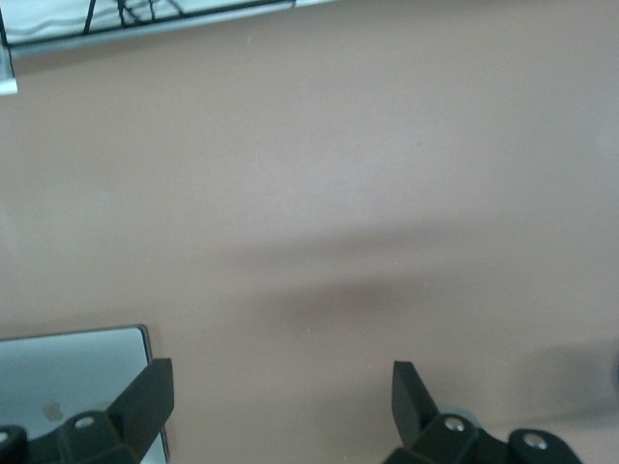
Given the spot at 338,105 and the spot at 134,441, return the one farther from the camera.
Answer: spot at 338,105
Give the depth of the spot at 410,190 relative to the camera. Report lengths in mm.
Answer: 489
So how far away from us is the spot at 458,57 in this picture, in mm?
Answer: 471
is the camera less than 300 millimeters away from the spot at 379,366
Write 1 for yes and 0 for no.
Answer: 0
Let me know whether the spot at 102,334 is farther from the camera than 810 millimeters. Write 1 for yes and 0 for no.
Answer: 0
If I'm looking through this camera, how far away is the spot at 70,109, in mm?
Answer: 507
